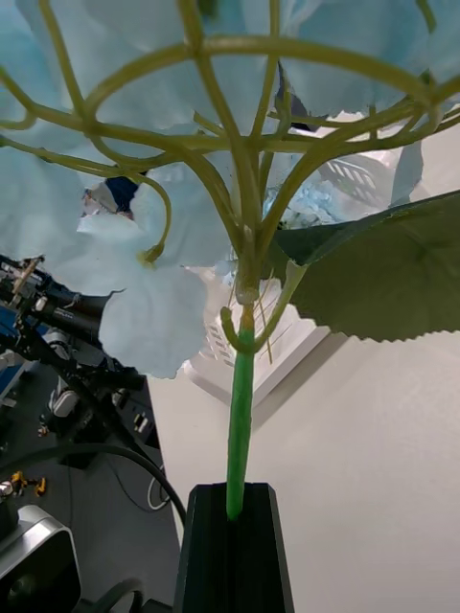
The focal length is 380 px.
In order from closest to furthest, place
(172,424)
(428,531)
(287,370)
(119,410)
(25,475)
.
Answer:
1. (428,531)
2. (287,370)
3. (172,424)
4. (119,410)
5. (25,475)

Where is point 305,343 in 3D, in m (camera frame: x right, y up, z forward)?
(0.104, -0.046, 0.488)

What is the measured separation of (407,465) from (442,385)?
0.087 meters

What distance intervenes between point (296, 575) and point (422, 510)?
0.150 metres

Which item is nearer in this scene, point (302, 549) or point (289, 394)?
point (302, 549)

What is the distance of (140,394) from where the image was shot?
211.8 centimetres

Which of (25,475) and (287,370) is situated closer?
(287,370)

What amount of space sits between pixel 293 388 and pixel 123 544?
5.848ft

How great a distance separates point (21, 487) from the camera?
2950 mm

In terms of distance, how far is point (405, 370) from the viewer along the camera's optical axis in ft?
1.349

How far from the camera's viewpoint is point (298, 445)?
46.4 cm

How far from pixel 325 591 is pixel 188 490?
262mm

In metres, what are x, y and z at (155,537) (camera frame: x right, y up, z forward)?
(-0.313, -1.041, 1.687)

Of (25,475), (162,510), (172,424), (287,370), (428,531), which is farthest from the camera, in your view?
(25,475)

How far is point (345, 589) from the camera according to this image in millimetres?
348

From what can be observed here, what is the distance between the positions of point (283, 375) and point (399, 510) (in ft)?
0.670

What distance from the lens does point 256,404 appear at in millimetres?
550

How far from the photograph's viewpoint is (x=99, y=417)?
1.295 metres

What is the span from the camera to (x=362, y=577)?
1.125 ft

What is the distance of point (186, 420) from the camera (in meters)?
0.660

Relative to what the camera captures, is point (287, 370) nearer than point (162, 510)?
Yes

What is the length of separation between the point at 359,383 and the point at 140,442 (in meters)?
1.654

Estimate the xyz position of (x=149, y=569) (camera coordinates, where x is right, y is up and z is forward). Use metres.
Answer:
(-0.331, -1.143, 1.626)
